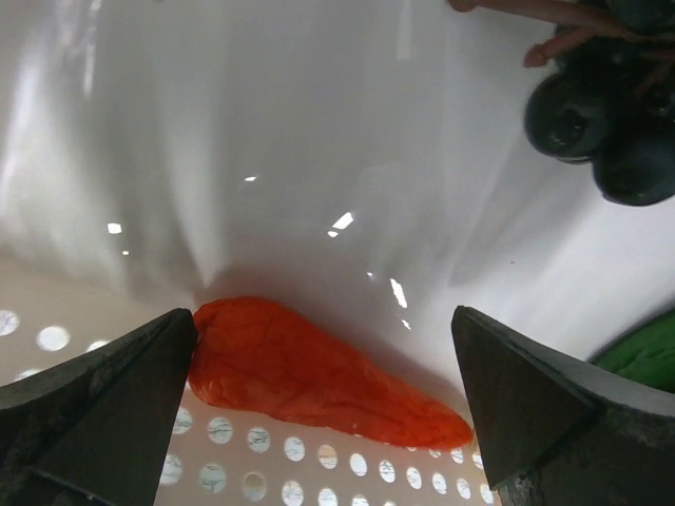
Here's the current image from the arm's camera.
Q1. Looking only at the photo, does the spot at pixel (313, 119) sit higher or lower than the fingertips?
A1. Higher.

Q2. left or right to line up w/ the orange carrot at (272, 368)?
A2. Left.

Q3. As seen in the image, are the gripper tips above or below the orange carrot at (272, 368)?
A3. Above.

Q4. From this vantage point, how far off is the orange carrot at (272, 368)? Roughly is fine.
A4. 6 inches.

